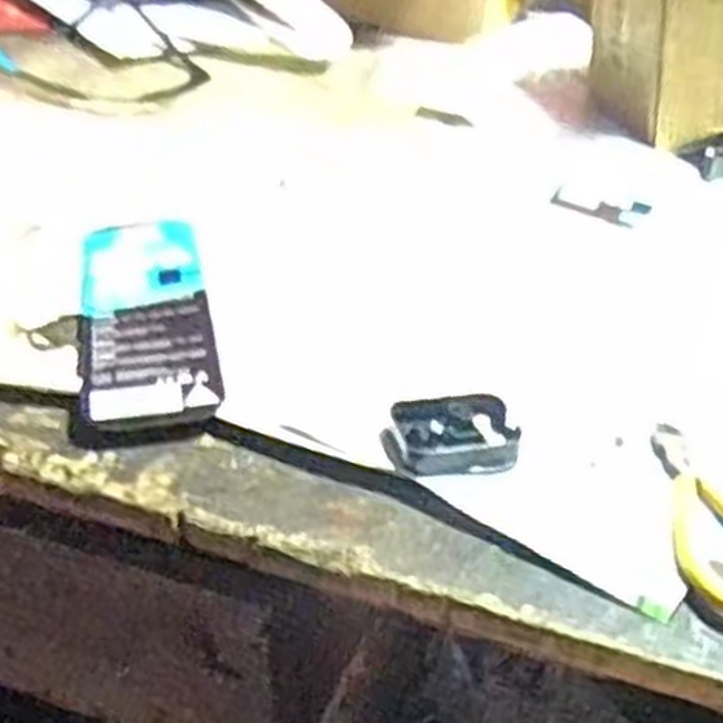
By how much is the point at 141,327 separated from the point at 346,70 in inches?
12.65

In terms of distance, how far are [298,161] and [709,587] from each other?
0.38 meters

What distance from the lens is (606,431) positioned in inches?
17.64

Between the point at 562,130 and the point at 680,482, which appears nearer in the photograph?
the point at 680,482

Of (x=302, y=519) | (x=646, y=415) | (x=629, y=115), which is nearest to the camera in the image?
(x=302, y=519)

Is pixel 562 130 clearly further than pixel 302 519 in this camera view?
Yes

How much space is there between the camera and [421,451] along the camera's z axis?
428 millimetres

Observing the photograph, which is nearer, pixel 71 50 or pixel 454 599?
pixel 454 599

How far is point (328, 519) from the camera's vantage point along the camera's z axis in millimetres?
414

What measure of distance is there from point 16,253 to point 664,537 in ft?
1.16

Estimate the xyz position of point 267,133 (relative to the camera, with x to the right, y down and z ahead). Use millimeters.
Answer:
(-57, -139, 689)

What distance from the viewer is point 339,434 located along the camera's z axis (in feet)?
1.46

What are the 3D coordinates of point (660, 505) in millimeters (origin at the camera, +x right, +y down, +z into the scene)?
(116, 56, 414)

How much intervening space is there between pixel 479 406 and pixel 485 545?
69 millimetres

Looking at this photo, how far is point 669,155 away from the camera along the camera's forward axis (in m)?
0.65

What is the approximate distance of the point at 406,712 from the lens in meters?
0.47

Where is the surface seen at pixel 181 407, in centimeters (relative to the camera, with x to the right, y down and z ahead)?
(-7.3, 1.9, 45.5)

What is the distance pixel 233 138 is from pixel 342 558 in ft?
1.19

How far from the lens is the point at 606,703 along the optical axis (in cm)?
46.7

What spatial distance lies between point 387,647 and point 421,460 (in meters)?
0.10

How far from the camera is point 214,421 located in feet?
1.49

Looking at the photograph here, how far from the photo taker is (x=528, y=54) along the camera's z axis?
2.535ft

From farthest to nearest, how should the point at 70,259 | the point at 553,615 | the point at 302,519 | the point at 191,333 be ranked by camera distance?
the point at 70,259, the point at 191,333, the point at 302,519, the point at 553,615
